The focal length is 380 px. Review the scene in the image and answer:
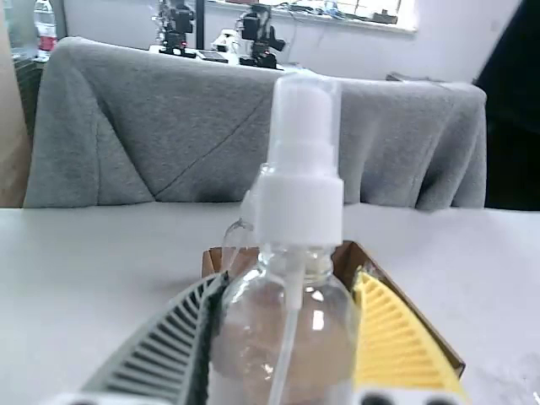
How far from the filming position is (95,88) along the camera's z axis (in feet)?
1.255

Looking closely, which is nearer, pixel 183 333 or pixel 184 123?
pixel 183 333

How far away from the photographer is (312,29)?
7.932ft

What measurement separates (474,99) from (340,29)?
7.197ft

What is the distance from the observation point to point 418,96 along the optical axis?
0.448m

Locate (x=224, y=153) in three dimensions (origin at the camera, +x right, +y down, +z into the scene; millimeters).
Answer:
(-58, -62, 470)

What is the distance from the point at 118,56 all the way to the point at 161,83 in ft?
0.146

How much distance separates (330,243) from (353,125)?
1.276 ft

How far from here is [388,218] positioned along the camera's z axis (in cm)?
52.2

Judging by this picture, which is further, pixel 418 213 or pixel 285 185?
pixel 418 213

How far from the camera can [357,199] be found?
0.563 m

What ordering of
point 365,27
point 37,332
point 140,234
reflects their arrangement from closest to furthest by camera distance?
1. point 37,332
2. point 140,234
3. point 365,27

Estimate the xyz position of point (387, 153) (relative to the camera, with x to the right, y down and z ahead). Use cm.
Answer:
(15.5, -6.7, 50.8)

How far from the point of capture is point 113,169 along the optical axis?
458 millimetres

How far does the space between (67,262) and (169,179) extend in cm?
15.4

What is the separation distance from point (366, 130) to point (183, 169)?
9.24 inches

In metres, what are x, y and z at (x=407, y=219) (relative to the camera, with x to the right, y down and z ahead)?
(0.186, 0.023, 0.523)

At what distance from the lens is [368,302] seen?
0.107m

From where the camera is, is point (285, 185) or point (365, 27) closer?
point (285, 185)

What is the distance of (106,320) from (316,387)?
0.986 feet

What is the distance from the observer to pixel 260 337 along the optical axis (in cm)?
9.8

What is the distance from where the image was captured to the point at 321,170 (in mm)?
93

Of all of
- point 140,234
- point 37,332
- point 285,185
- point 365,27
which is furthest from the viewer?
point 365,27
